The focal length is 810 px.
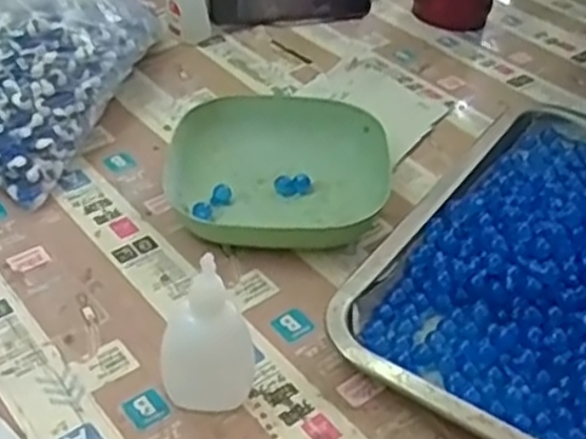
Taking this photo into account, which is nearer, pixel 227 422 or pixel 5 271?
pixel 227 422

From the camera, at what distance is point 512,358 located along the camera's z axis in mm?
433

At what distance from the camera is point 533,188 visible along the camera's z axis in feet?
1.706

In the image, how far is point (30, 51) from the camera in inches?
20.80

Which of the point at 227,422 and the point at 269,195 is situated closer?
the point at 227,422

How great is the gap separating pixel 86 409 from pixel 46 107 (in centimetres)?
21.6

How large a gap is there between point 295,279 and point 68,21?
0.243 meters

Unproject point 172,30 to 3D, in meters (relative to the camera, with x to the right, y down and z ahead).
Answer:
(-0.103, -0.163, 0.692)

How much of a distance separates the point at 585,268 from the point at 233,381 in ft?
0.686

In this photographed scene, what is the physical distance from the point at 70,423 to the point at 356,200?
23.1 cm

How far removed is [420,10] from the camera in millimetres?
781

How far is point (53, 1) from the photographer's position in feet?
1.812

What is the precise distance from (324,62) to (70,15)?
22.0 centimetres

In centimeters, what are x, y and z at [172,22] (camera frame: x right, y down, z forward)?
(-10.3, -16.9, 69.0)

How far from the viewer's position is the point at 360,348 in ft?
1.372

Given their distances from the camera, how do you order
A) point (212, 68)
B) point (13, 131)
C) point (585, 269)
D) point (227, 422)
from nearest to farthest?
1. point (227, 422)
2. point (585, 269)
3. point (13, 131)
4. point (212, 68)

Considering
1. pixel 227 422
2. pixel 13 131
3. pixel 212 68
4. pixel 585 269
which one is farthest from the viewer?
pixel 212 68

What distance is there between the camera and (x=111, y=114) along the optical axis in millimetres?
615

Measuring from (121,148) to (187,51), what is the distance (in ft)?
0.481

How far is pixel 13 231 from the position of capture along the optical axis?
0.504m

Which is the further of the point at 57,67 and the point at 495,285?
the point at 57,67

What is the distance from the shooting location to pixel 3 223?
50.9 cm

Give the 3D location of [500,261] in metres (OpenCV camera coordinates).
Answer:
(0.119, 0.024, 0.469)
